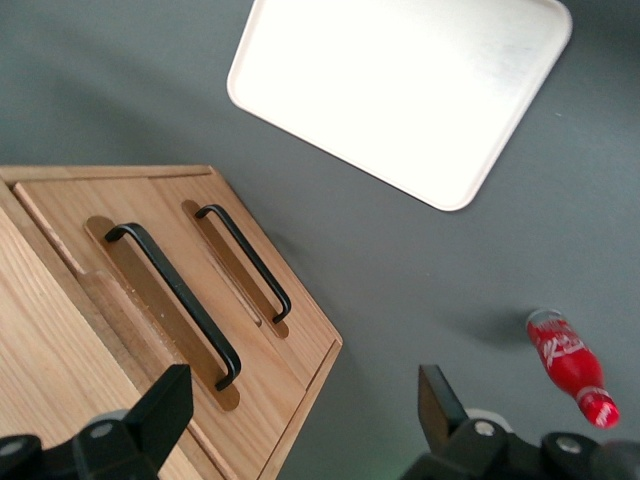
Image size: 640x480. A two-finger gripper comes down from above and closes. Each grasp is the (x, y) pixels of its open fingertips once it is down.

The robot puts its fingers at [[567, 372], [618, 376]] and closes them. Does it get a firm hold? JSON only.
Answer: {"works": false, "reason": "slips"}

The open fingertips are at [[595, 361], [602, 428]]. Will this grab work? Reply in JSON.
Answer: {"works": true}

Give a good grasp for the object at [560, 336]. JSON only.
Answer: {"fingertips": [[560, 400], [613, 381]]}

